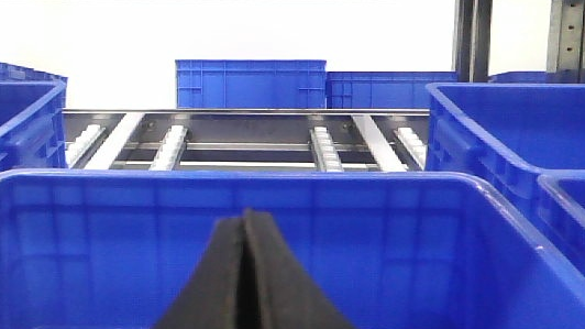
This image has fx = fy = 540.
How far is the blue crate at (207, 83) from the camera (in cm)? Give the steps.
Real size ≈ 36.5 cm
Edge pixels: (177, 83), (324, 83)
Apparent size = 324 − 177 = 147 px
Distance from the camera = focal length × real size ÷ apparent size = 540 × 36.5 ÷ 147 = 134.1 cm
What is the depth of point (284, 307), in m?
0.08
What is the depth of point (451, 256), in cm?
46.4
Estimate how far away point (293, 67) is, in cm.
132.4
